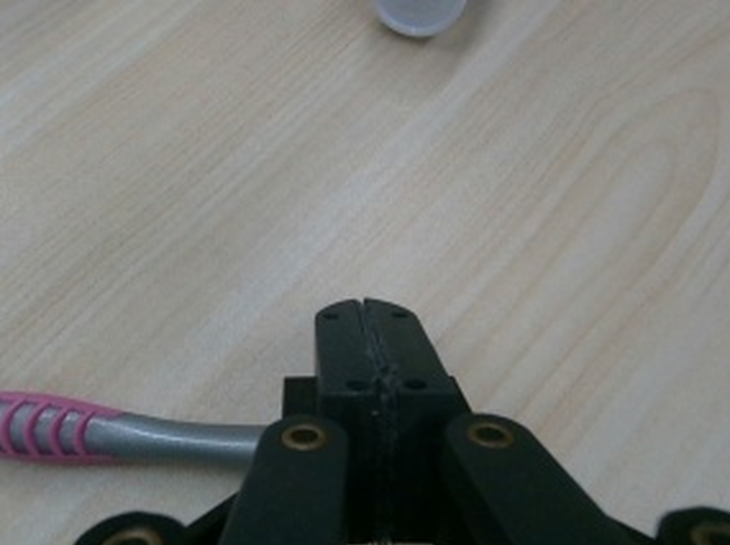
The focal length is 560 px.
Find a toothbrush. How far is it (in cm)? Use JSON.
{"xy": [6, 428], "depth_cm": 10.8}
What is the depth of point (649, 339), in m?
0.123
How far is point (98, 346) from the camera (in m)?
0.124
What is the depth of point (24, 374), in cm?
12.2
